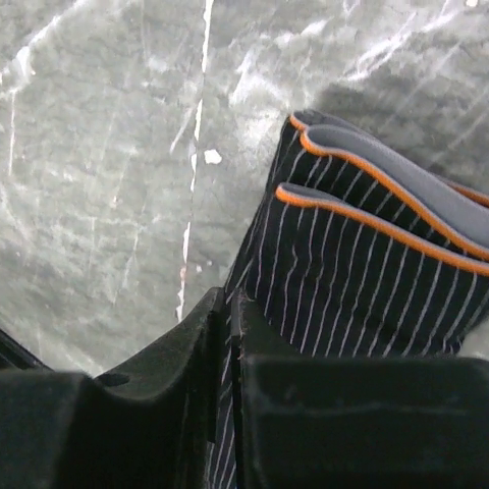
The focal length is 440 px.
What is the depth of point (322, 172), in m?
0.14
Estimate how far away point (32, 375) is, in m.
0.03
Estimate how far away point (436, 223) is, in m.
0.13
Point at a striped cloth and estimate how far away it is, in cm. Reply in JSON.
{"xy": [384, 257], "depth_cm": 14.2}
